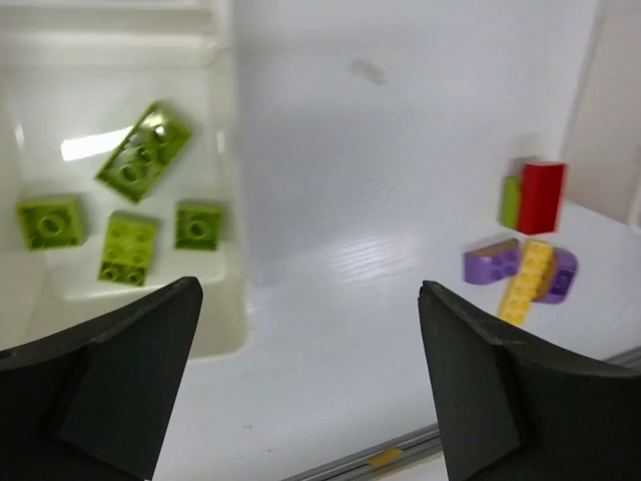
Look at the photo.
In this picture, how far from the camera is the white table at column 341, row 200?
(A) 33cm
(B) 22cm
(A)
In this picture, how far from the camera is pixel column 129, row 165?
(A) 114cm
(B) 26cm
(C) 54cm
(B)
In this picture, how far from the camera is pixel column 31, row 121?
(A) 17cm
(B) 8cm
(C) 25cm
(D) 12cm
(C)
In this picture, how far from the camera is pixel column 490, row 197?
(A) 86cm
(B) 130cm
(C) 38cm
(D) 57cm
(C)
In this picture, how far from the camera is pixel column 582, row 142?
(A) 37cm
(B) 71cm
(A)
